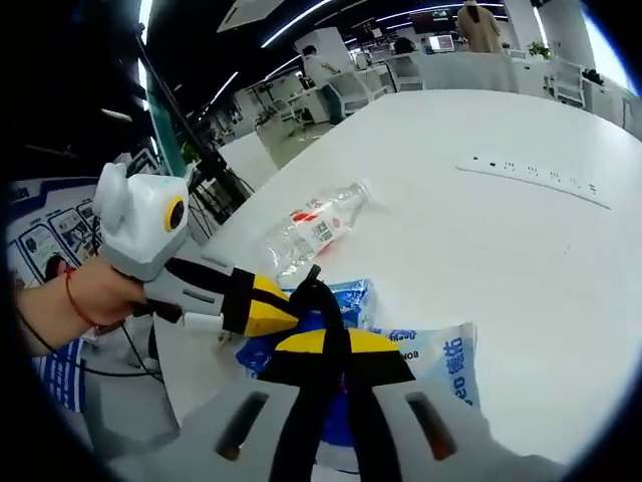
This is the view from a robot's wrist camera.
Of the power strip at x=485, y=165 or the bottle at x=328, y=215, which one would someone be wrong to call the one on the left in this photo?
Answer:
the power strip
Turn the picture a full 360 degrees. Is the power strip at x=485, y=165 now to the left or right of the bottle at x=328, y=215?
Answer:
right
